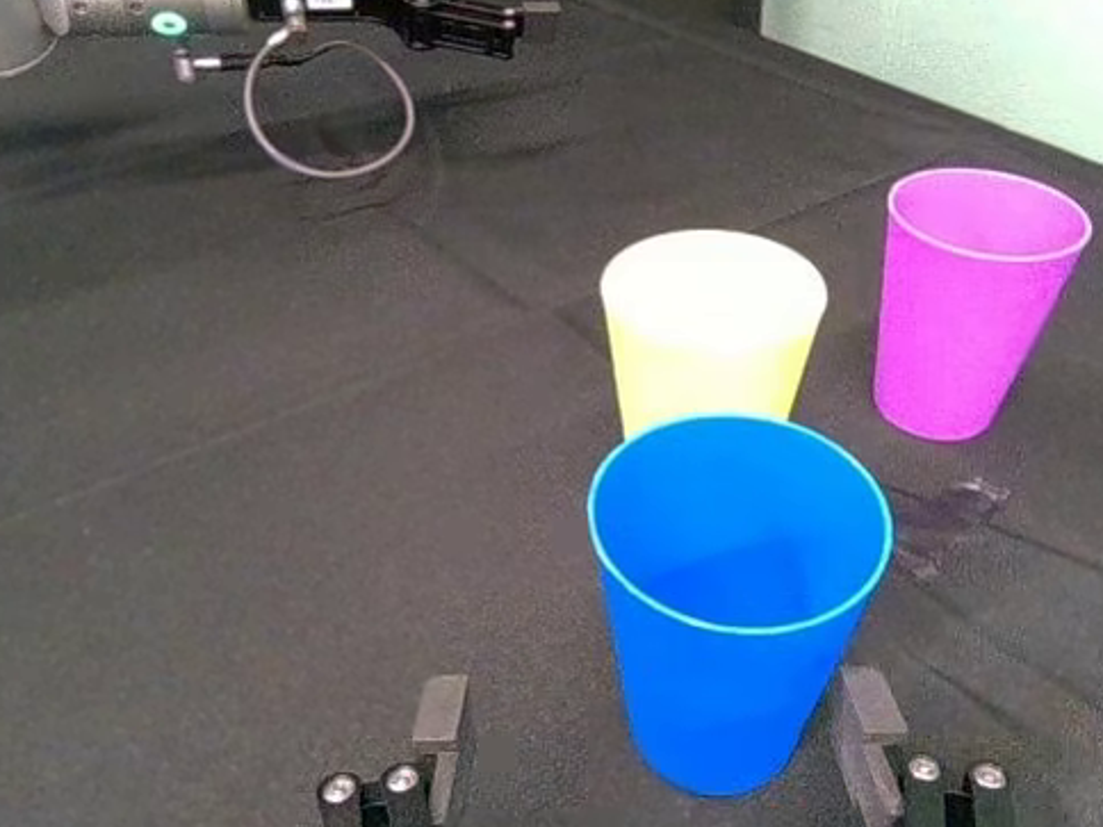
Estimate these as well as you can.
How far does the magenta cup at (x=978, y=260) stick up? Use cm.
8cm

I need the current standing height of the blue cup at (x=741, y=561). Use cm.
8cm

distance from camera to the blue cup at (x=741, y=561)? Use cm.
23cm

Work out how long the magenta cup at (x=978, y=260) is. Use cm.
9cm

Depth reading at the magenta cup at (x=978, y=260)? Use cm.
27cm

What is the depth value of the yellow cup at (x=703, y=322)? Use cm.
28cm

